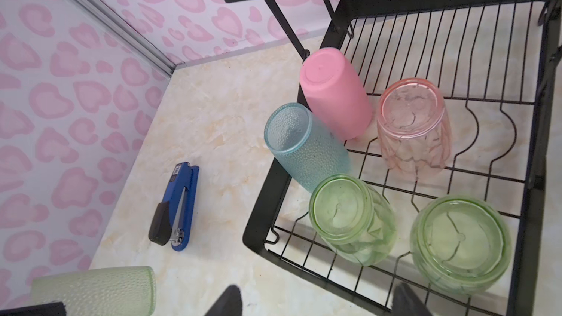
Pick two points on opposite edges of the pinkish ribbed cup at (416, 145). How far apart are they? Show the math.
Real size ≈ 12.5 cm
Endpoints: (405, 78), (423, 182)
Size in the image = √((423 − 405)² + (182 − 78)²) = 106 px
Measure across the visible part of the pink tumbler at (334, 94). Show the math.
Real size ≈ 11.7 cm
Endpoints: (314, 52), (355, 137)
Size in the image = √((355 − 314)² + (137 − 52)²) = 94 px
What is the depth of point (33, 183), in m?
0.525
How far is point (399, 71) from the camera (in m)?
0.390
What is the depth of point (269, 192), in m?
0.343
